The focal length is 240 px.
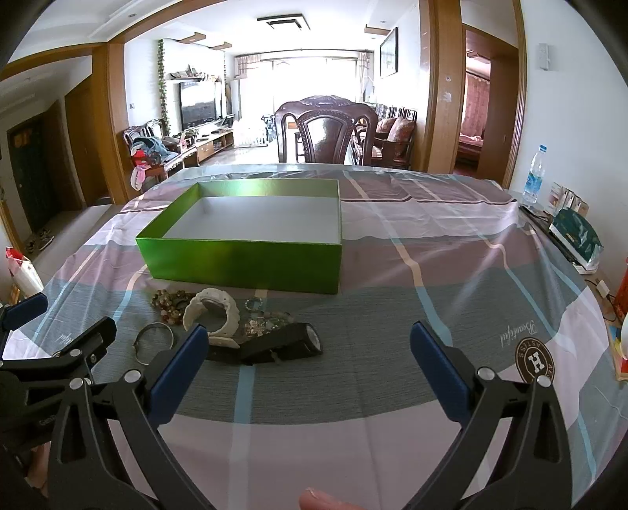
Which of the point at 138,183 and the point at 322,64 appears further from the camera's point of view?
the point at 322,64

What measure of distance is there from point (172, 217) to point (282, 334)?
0.285 meters

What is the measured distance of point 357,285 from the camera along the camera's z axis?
0.306 metres

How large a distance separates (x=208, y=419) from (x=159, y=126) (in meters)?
4.133

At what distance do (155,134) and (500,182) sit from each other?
4789mm

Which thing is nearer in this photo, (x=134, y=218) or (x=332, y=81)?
(x=134, y=218)

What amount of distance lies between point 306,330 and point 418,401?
0.424 ft

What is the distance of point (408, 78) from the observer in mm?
2303

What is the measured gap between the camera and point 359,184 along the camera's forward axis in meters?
0.597

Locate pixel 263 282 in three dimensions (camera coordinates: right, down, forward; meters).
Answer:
(-0.058, 0.033, 0.291)

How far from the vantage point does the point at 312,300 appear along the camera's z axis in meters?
0.286

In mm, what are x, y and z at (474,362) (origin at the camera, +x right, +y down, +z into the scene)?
(181, 118, 202)

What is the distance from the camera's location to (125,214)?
1.646 feet

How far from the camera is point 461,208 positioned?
0.510 m

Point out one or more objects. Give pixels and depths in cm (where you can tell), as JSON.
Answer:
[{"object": "silver bangle", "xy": [153, 341]}, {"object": "green bag", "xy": [575, 237]}, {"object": "brown bead bracelet", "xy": [169, 304]}, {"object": "open green box", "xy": [243, 256], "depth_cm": 26.8}, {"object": "black watch", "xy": [280, 346], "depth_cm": 20.9}, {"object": "water bottle", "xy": [534, 174]}]

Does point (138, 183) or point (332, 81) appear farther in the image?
point (332, 81)

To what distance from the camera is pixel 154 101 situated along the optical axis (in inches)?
102.57

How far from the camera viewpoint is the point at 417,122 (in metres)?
2.048
